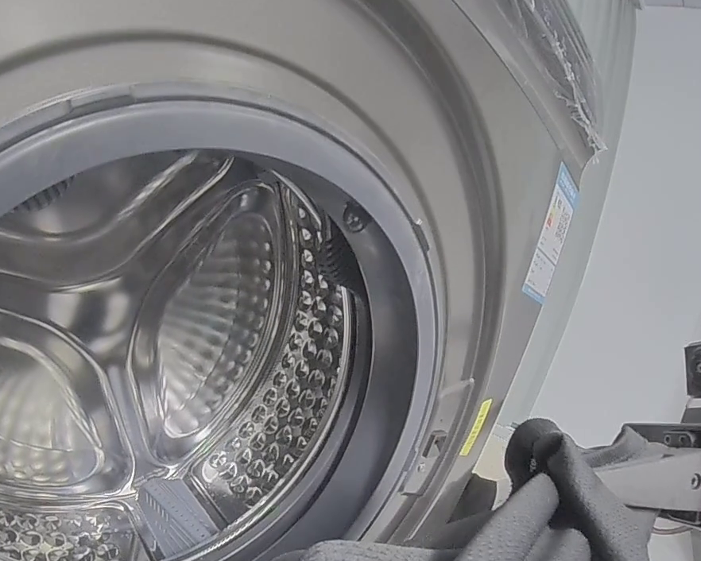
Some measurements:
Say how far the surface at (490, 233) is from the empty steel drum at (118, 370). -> I get 38.8 centimeters.
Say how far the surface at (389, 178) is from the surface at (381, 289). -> I get 8.0 centimeters.
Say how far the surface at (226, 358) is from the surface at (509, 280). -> I get 35.6 centimeters.
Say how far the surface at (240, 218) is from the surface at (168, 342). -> I get 16.9 centimeters.
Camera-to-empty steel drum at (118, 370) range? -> Roughly 39.7 centimeters.
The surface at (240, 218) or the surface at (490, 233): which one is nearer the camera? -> The surface at (490, 233), it seems.
